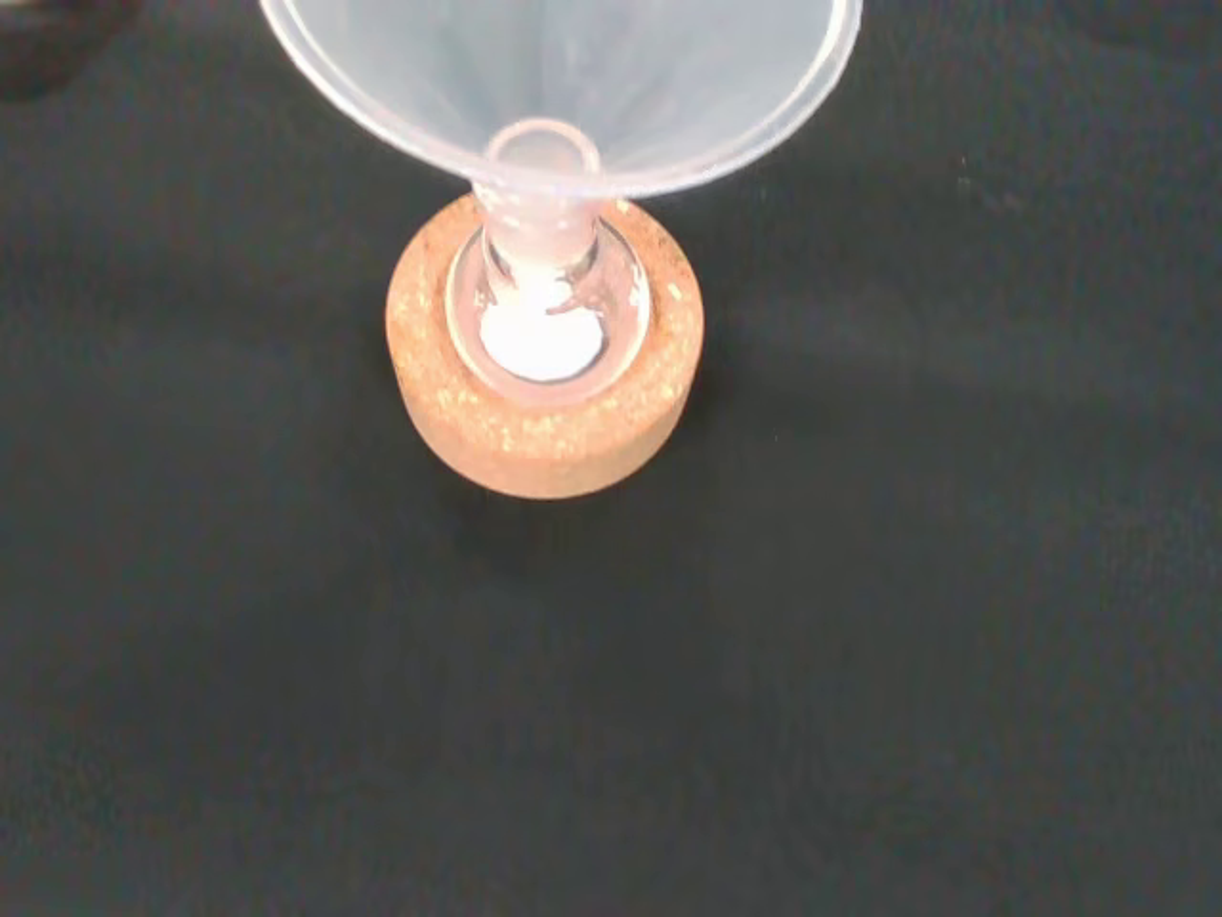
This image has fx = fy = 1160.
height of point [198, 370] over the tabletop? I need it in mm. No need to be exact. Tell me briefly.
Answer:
It's 0 mm up.
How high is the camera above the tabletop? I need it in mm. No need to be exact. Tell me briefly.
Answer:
The camera is at 289 mm.
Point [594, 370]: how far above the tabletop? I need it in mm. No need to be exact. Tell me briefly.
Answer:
Its height is 29 mm.
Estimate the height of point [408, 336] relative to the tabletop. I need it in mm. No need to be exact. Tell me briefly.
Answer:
It's 30 mm up.
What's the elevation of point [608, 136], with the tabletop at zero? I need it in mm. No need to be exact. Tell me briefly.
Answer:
It's 106 mm up.
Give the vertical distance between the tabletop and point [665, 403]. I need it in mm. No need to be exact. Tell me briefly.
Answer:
Its height is 28 mm.
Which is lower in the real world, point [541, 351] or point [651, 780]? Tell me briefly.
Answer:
Point [651, 780] is lower.
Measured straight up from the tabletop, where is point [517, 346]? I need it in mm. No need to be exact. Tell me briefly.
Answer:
Its height is 34 mm.
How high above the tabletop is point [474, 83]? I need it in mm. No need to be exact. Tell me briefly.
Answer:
It's 115 mm up.
